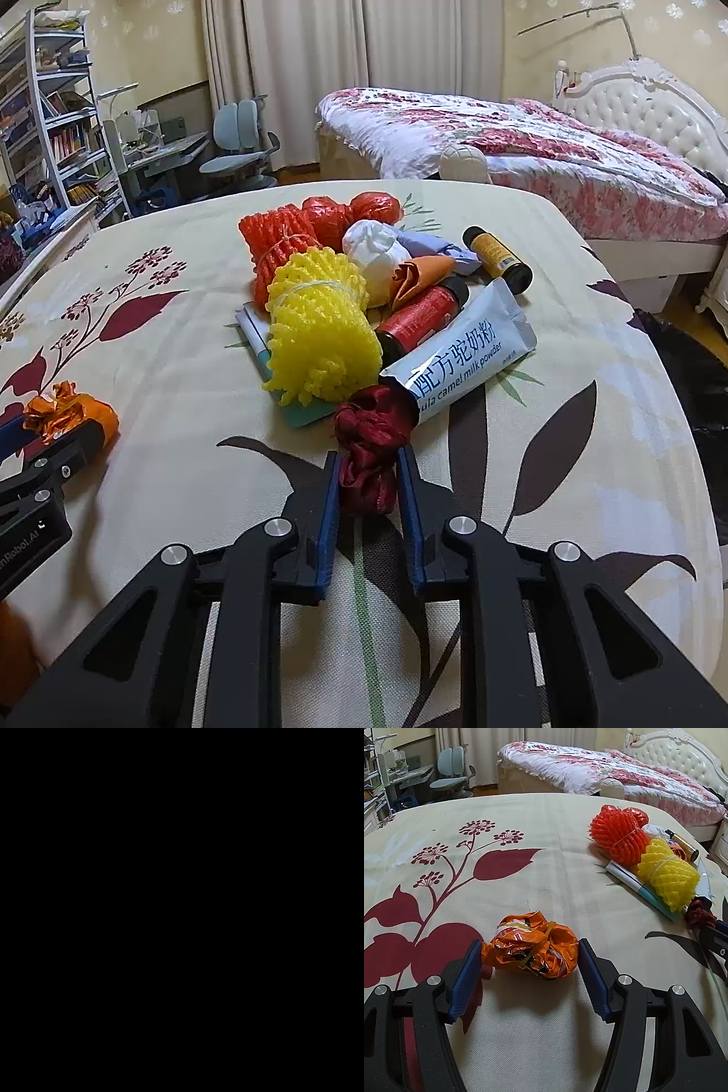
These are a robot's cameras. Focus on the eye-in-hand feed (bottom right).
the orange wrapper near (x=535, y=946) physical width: 5 centimeters
